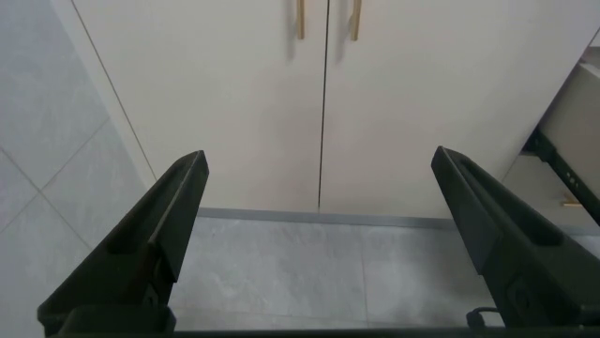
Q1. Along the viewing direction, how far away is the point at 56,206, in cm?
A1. Approx. 50.9 cm

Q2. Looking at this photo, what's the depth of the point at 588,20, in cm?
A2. Approx. 44.1 cm

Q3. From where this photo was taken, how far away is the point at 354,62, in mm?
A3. Approx. 503 mm

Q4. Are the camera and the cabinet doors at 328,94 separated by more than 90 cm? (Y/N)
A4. N

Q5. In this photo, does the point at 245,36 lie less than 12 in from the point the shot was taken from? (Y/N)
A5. N

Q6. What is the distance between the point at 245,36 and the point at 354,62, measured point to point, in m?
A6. Approx. 0.182 m

